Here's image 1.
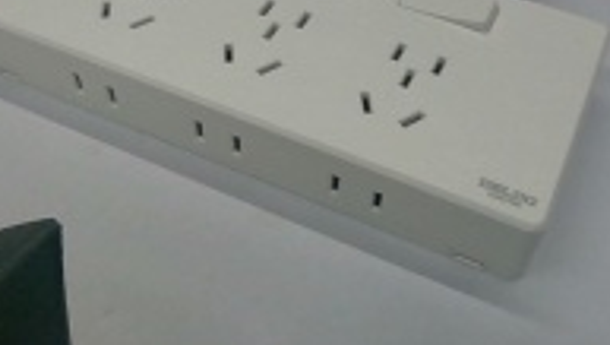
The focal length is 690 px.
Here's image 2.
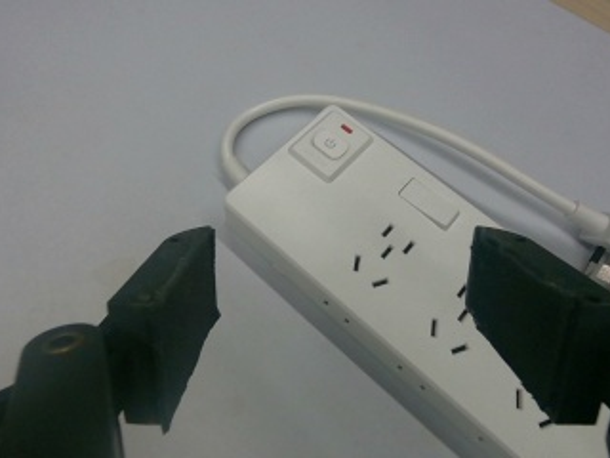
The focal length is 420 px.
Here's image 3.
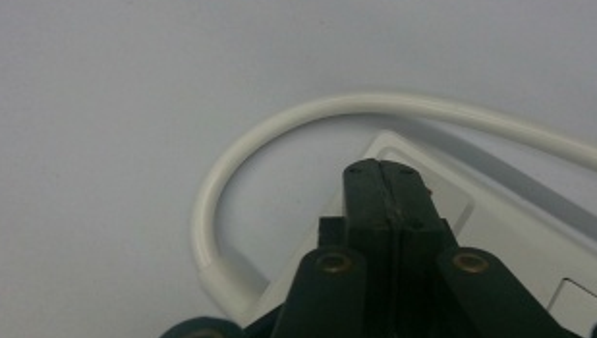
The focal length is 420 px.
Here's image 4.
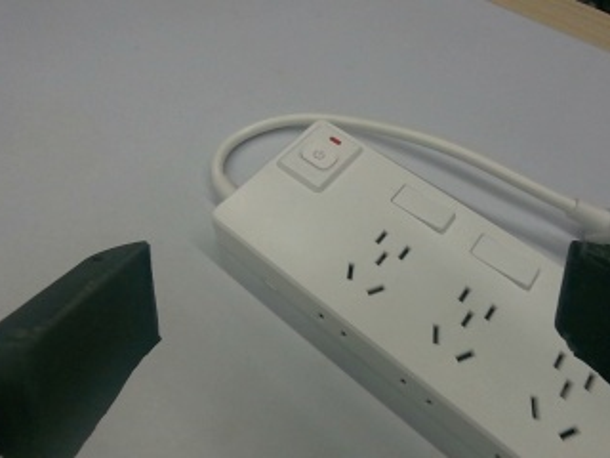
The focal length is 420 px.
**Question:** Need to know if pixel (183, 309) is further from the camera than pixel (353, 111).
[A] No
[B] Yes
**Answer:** A

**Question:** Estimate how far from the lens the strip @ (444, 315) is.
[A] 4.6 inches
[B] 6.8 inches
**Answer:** B

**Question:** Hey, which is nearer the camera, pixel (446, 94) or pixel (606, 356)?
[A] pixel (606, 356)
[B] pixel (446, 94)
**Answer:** A

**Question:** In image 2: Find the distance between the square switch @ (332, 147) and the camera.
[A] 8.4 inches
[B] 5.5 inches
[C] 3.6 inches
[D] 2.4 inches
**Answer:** A

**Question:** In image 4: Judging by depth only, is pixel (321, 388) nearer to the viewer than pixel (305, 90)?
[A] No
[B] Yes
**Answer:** B

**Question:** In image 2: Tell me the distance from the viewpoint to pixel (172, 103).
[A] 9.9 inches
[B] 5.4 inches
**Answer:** A

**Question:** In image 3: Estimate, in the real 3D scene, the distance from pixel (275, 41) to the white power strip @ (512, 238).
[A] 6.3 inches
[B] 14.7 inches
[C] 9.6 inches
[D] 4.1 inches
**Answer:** D

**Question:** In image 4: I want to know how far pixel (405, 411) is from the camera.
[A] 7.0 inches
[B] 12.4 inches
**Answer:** A

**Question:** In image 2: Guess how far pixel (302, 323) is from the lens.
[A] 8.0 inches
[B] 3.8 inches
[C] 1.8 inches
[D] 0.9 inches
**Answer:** A

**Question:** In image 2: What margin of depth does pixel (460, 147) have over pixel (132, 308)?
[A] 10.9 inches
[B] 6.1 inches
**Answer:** B

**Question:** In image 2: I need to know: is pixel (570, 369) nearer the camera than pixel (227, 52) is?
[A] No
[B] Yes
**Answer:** B

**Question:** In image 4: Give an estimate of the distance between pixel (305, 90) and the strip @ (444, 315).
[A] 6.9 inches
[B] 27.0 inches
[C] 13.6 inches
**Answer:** A

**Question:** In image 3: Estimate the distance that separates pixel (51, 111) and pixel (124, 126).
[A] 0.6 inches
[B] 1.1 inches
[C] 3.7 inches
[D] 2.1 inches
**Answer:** B

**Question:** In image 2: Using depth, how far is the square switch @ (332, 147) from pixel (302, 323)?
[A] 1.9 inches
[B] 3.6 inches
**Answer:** B

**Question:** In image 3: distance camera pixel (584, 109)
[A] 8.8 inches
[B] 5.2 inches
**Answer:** B

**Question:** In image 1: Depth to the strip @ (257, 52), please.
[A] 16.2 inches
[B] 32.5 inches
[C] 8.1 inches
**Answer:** C

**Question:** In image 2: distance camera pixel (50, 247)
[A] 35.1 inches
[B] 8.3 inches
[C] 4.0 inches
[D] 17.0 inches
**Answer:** B

